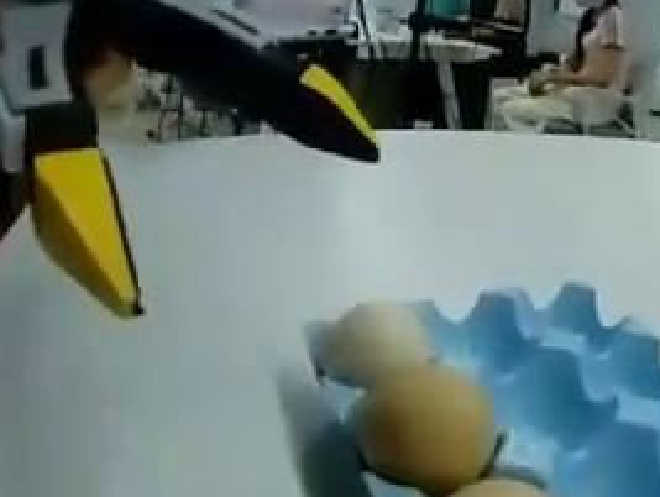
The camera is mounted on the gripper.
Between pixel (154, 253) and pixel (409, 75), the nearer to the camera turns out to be pixel (154, 253).
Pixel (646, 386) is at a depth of 18.3 cm.
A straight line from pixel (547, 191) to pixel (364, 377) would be 35.2 cm long.
